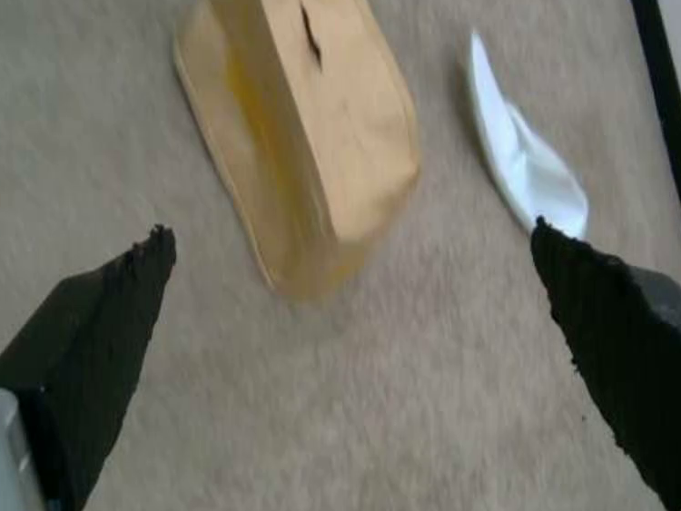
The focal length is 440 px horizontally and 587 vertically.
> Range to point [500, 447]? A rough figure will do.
42 centimeters.
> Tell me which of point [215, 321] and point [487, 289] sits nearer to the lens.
Point [215, 321].
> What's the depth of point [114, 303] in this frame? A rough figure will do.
9 centimeters.
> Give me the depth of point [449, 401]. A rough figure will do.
38 centimeters.
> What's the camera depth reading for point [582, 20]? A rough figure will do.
81 centimeters.
